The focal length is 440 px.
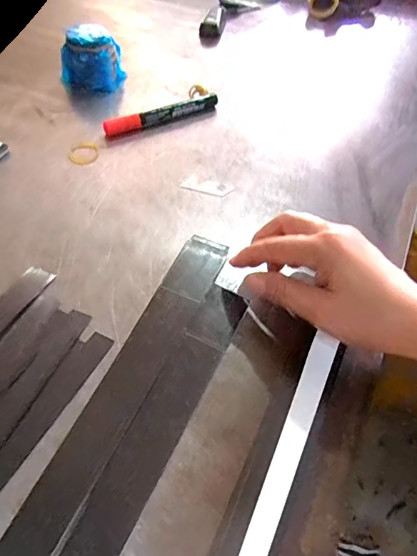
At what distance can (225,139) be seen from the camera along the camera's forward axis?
469 mm

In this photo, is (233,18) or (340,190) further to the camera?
(233,18)

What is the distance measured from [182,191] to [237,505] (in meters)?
0.270

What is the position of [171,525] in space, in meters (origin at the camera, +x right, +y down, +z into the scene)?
(-0.020, 0.132, 0.235)

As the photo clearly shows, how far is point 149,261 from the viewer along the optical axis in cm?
35.1

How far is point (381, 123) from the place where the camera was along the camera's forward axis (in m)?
0.514

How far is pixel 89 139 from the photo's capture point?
45.7 centimetres

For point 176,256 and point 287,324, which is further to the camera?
point 176,256

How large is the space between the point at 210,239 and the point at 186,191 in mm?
69

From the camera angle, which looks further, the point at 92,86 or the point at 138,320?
the point at 92,86

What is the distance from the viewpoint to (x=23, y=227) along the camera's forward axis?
0.371m

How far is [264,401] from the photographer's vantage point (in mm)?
283

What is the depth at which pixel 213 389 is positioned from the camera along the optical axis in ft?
0.937

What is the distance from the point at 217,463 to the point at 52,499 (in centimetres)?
9.3

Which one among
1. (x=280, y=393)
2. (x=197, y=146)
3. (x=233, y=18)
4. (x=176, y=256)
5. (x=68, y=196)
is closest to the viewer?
(x=280, y=393)

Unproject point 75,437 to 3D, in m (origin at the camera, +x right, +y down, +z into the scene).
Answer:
(-0.080, 0.095, 0.262)

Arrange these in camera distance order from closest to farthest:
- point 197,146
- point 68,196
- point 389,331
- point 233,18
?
point 389,331 < point 68,196 < point 197,146 < point 233,18

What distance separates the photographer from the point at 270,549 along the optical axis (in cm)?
23.0

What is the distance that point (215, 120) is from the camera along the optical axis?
49.9cm

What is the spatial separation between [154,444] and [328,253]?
6.06 inches

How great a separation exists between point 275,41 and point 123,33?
0.238 meters

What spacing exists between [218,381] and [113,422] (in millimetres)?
71

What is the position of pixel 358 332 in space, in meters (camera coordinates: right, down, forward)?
(0.091, 0.033, 0.267)
